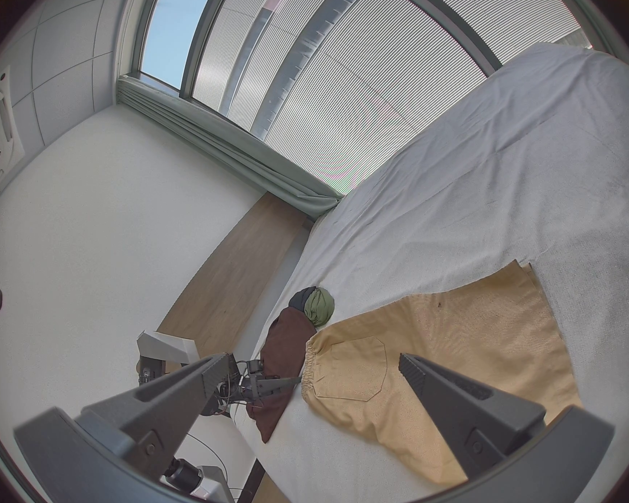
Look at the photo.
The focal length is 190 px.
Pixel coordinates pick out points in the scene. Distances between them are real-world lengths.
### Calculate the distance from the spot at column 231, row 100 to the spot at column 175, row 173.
0.686 m

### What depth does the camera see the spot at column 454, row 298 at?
0.234 m

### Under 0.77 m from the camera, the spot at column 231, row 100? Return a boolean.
false

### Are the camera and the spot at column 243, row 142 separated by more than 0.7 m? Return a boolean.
true

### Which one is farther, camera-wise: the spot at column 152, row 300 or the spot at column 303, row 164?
the spot at column 303, row 164

